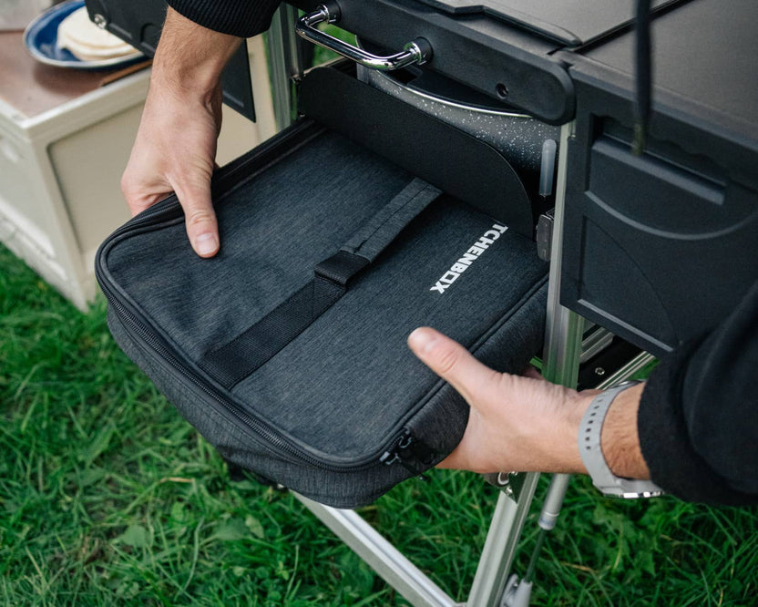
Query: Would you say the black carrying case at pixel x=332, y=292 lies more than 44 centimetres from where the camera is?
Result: yes
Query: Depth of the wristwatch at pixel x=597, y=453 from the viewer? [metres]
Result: 0.877 metres or so.
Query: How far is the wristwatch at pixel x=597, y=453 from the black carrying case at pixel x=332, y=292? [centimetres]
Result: That's roughly 24.7 centimetres.
